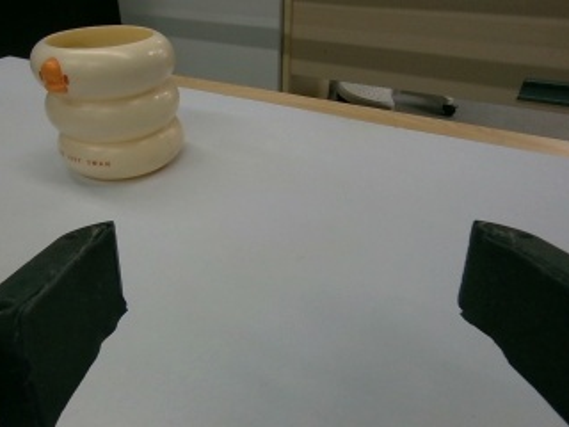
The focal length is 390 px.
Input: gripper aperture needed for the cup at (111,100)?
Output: 96 millimeters
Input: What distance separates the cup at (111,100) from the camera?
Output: 270 millimeters
